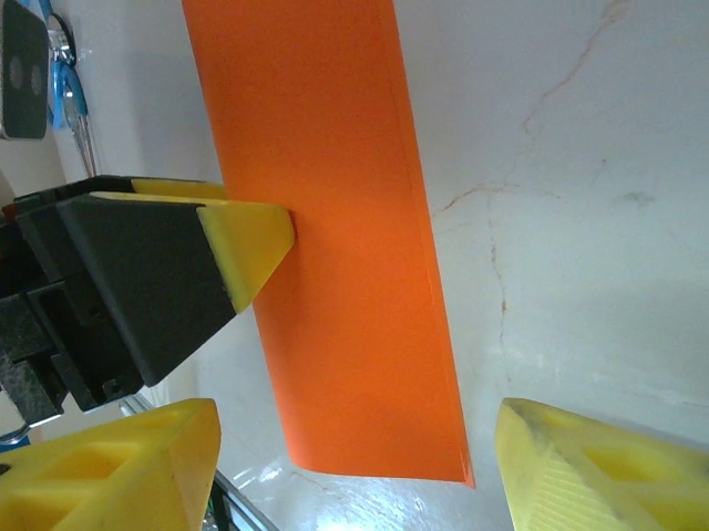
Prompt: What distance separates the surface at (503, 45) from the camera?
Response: ~0.109 metres

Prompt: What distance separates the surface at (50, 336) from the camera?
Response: ~0.128 metres

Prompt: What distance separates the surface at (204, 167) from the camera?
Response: ~0.258 metres

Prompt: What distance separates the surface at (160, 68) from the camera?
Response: ~0.272 metres

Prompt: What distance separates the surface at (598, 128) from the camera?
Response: ~0.097 metres

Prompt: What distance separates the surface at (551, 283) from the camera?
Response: ~0.115 metres

